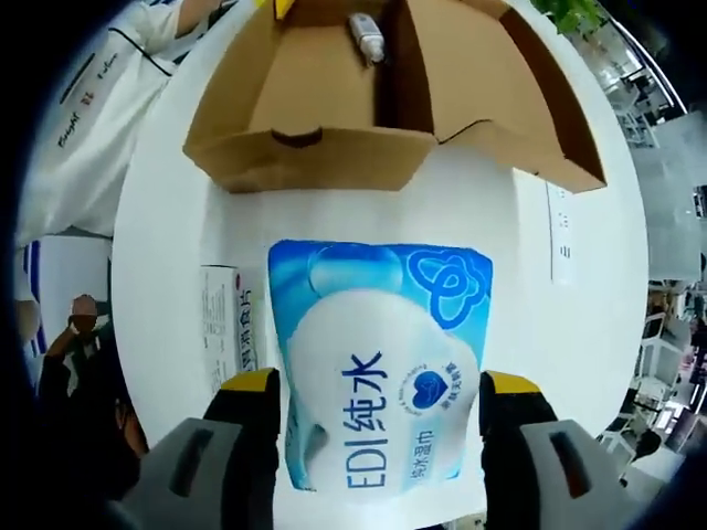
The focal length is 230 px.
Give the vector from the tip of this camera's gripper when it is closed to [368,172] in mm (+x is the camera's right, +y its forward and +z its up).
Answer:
(-14, 30, 126)

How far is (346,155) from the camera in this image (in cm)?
13.0

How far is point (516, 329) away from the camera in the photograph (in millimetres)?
220

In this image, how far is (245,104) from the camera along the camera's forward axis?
162 millimetres

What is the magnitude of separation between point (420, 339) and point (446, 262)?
0.032 metres

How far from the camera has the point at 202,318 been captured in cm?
12.1

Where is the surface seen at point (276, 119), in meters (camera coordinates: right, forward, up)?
(-0.095, 0.183, 0.150)

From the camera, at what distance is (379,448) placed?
72mm

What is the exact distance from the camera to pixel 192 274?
0.176 m

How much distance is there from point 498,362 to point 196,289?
1.057ft

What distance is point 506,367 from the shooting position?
21.8 centimetres

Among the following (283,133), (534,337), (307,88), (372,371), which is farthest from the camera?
(534,337)

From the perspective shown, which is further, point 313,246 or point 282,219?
point 282,219

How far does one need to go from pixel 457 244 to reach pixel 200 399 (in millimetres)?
317

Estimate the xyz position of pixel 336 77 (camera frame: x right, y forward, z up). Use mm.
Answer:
(-40, 190, 212)

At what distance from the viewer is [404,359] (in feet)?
0.247

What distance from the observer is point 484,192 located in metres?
0.215

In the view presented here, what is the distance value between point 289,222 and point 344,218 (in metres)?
0.047

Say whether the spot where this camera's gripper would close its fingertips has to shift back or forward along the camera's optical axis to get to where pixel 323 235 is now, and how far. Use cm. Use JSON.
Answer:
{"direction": "forward", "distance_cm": 6.5}

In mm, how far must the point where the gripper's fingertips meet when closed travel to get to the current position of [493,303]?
144

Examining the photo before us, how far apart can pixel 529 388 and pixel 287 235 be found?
19.8cm

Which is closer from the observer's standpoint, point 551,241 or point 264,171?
point 264,171

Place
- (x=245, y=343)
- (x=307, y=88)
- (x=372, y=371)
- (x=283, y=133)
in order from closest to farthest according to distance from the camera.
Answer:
(x=372, y=371) < (x=283, y=133) < (x=245, y=343) < (x=307, y=88)

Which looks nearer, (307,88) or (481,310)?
(481,310)

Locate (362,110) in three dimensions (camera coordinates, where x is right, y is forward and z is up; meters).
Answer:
(-0.009, 0.193, 0.159)

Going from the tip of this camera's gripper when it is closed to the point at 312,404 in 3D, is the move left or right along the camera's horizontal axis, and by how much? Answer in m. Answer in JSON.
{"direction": "left", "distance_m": 0.033}

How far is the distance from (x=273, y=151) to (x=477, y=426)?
335 millimetres
